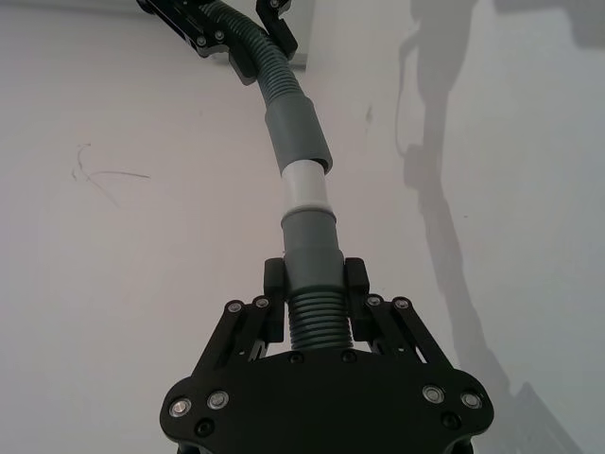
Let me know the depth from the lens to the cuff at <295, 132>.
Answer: Looks like 18.0 centimeters.
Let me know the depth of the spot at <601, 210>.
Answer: Looks like 10.8 centimeters.
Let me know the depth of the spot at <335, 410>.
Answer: Looks like 9.7 centimeters.
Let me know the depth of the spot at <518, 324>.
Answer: Looks like 12.9 centimeters.
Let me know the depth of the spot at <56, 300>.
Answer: Looks like 53.3 centimeters.
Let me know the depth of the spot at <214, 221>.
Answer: Looks like 61.2 centimeters.
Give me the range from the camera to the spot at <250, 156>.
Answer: It's about 64.8 centimeters away.
